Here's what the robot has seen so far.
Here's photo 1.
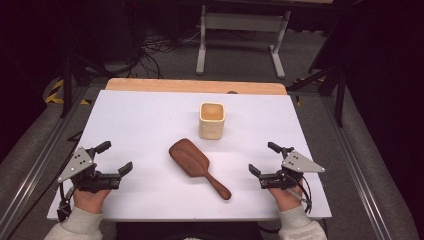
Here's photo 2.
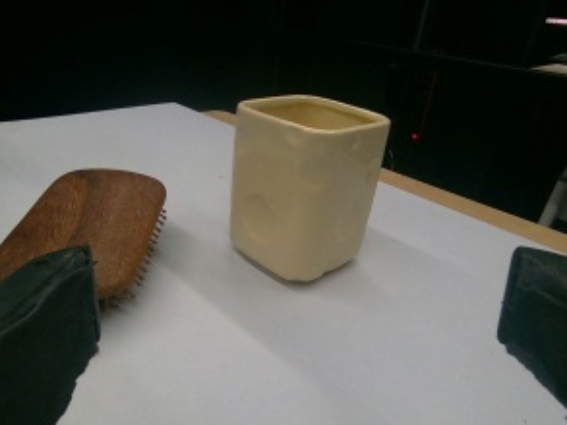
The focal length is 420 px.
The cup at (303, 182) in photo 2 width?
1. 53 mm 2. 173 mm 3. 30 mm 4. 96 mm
4
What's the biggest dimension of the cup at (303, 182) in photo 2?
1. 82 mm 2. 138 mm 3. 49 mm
2
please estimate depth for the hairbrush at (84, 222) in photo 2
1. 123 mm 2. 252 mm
2
